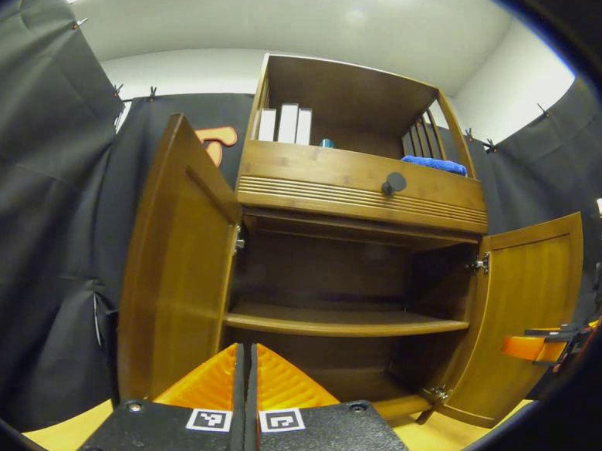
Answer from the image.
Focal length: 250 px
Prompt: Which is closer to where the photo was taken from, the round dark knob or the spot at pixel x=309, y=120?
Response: round dark knob

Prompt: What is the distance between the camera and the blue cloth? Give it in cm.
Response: 51.7

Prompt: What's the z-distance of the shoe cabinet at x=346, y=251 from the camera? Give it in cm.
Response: 76.1

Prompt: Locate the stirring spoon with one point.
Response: stirring spoon not found

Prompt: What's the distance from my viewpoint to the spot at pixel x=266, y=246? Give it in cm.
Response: 72.2

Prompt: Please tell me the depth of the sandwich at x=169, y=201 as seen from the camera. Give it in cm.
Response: not in frame

